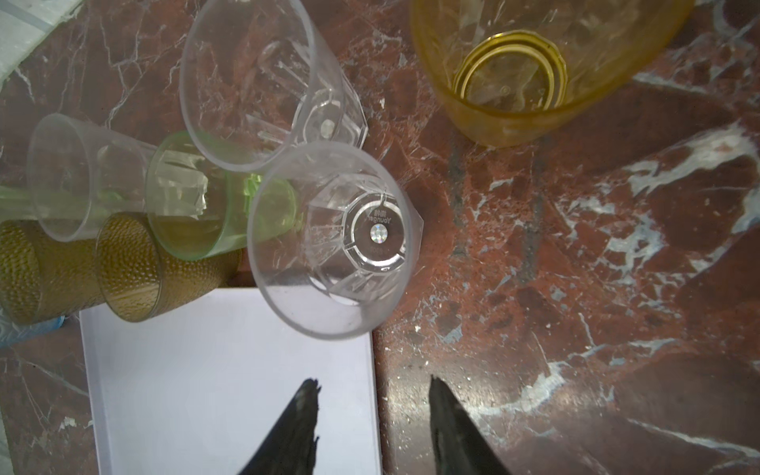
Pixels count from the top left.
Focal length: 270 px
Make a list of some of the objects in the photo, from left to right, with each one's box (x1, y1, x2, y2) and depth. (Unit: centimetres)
- clear plastic cup: [27, 114, 156, 242], 22.2 cm
- white tray: [81, 289, 381, 475], 28.3 cm
- amber textured cup: [95, 213, 242, 322], 20.7 cm

